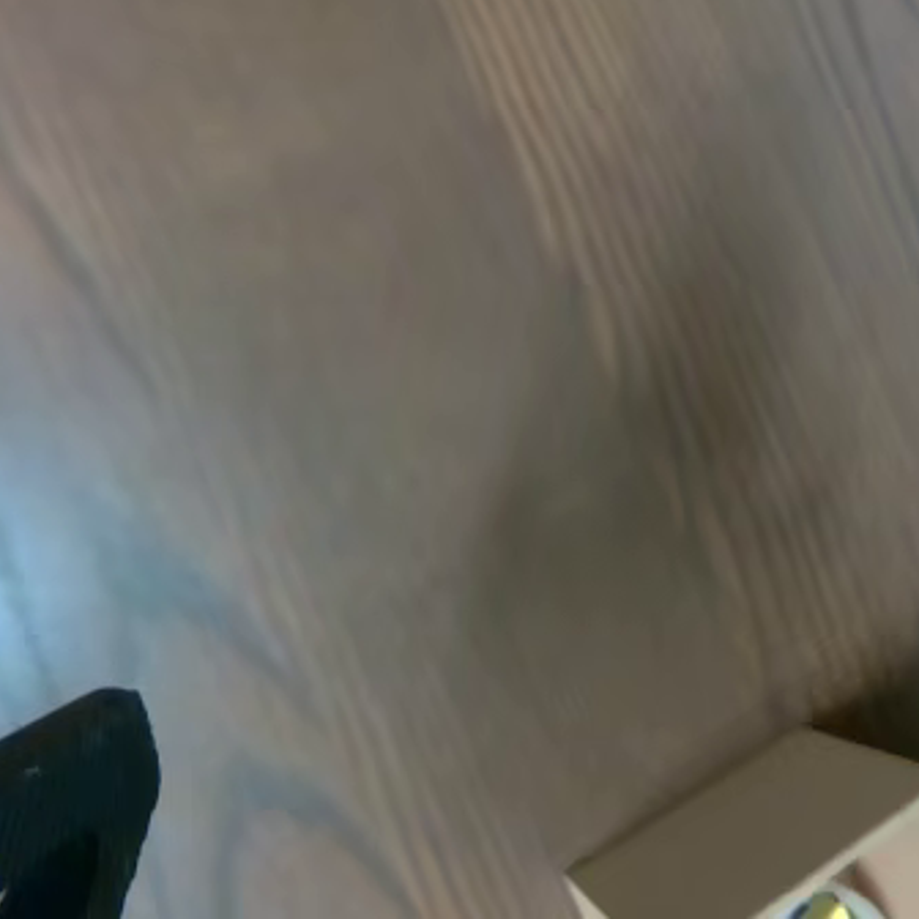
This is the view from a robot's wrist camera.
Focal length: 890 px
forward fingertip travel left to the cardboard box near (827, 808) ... 18 centimeters
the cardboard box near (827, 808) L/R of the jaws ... right
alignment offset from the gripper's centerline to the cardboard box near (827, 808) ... right by 11 centimeters, down by 21 centimeters
